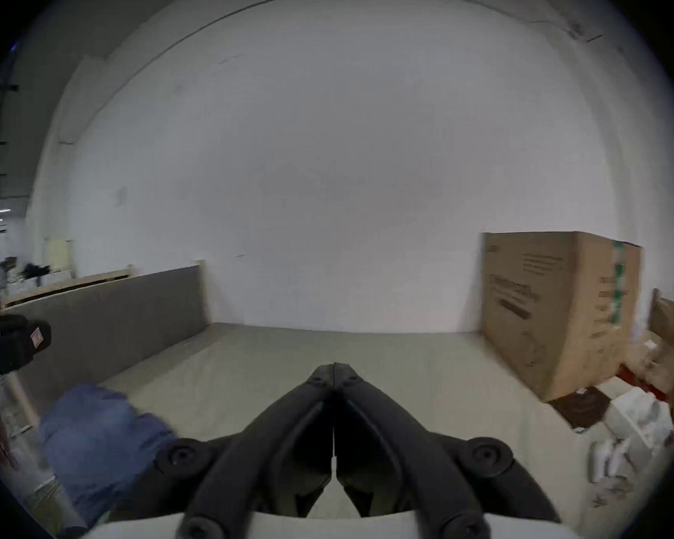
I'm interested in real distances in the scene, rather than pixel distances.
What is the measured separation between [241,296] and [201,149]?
3.112 ft

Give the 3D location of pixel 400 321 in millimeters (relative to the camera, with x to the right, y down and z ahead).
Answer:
(312, 250, 1025)

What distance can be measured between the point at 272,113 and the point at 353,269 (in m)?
0.954

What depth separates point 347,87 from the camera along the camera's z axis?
0.901 meters

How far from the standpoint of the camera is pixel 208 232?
43.89 inches

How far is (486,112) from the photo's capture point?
797 millimetres

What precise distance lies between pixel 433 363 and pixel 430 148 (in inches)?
37.38

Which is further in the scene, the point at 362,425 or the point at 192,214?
the point at 192,214

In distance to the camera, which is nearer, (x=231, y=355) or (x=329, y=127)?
(x=231, y=355)

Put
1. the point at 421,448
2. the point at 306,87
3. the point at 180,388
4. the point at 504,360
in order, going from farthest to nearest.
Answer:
the point at 306,87, the point at 504,360, the point at 180,388, the point at 421,448

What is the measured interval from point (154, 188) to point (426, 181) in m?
1.718

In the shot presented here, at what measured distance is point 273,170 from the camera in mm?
1016

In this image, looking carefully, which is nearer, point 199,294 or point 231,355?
point 231,355

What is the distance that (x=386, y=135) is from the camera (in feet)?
3.021

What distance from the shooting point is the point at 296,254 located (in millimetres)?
1060

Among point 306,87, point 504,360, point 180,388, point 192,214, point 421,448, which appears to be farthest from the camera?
point 192,214

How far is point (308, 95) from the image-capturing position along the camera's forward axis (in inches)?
36.76

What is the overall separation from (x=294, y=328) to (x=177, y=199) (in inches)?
43.43

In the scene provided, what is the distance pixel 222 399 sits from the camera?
20.18 inches

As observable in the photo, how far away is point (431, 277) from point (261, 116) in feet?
4.049

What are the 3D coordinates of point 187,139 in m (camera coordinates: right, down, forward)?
(-0.968, -0.864, 1.049)

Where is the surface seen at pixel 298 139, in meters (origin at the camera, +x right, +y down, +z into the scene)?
(-0.191, -0.658, 0.978)

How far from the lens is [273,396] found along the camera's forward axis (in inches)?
21.85
